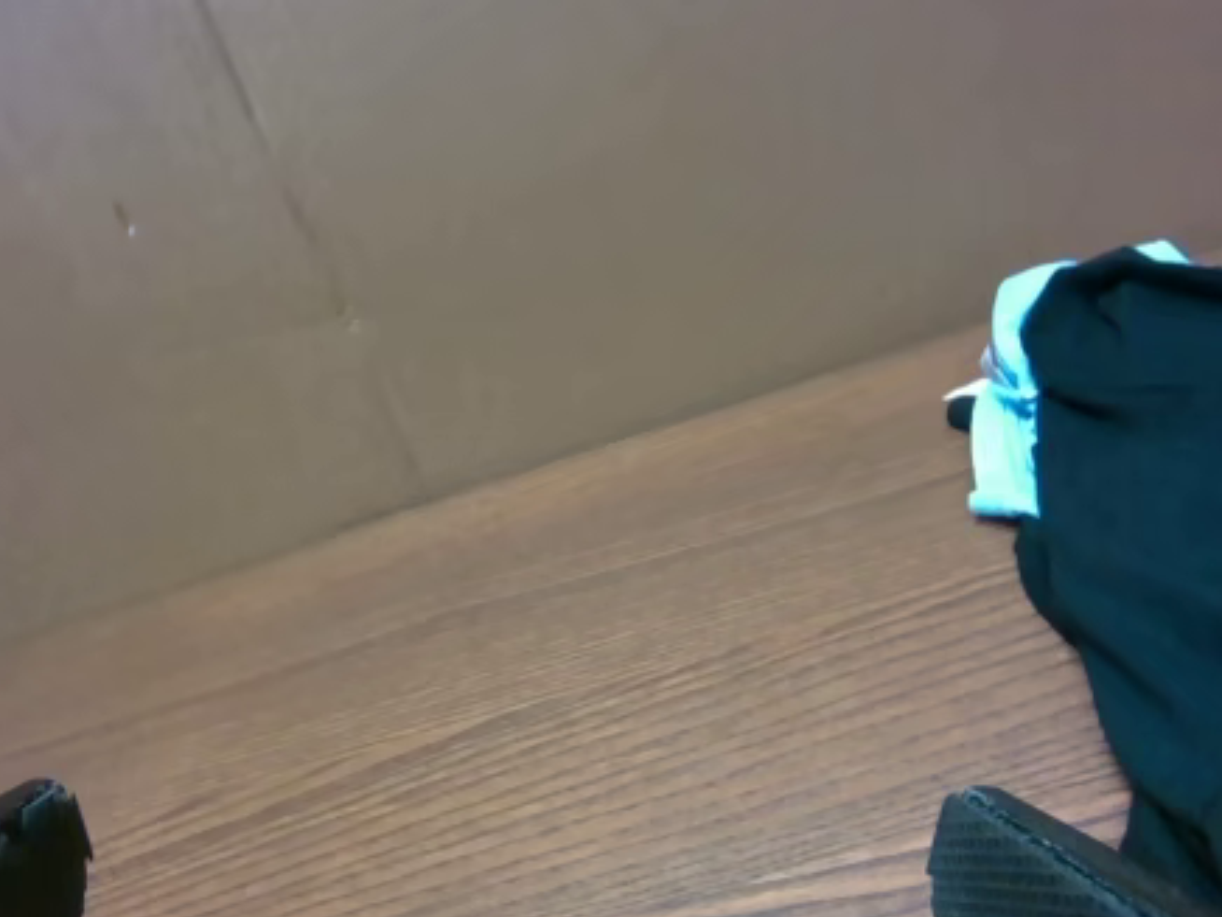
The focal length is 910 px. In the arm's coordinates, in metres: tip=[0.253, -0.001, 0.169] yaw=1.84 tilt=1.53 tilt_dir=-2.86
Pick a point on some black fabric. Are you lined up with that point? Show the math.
Black fabric: at (1217, 542)
Going straight down, the gripper lands: below the picture
Gap right in the picture ≈ 0.203 m
Gap up in the picture ≈ 0.203 m
Picture right, in the arm's axes = (cos(yaw), sin(yaw)) = (cos(1.84), sin(1.84)) = (-0.266, 0.964)
Picture up, in the arm's axes = (-sin(yaw), cos(yaw)) = (-0.964, -0.266)
Move = gap right × picture right + gap up × picture up = 0.203 × (-0.266, 0.964) + 0.203 × (-0.964, -0.266) = (-0.250, 0.142) m
Target = tip + move = (0.253, -0.001) + (-0.250, 0.142) = (0.003, 0.141) m
Distance to move = √((-0.250)² + 0.142²) = 0.288 m
Lined up (within 0.02 m)? 0.288 ≥ 0.02, so no
